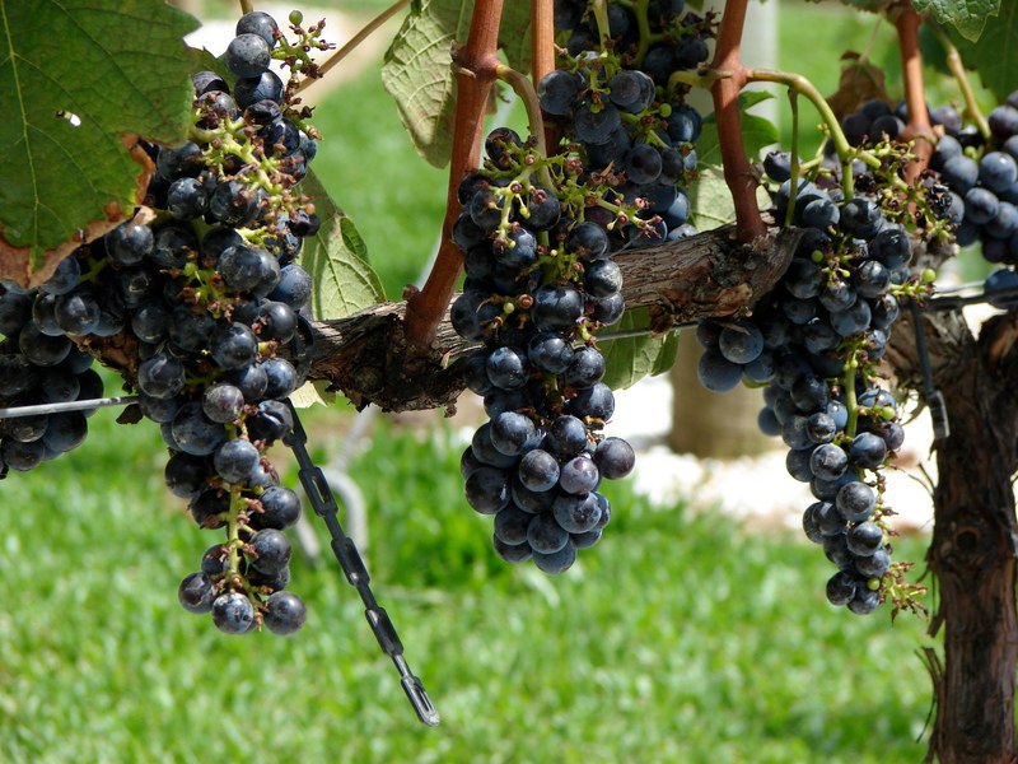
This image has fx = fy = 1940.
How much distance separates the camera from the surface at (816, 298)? 77.7 cm
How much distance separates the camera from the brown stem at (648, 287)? 75.8 cm
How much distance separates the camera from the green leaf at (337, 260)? 81.5 cm
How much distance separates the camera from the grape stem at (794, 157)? 78.1 cm
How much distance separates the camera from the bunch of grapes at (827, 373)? 78.8 cm
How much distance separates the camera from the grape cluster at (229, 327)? 66.4 cm
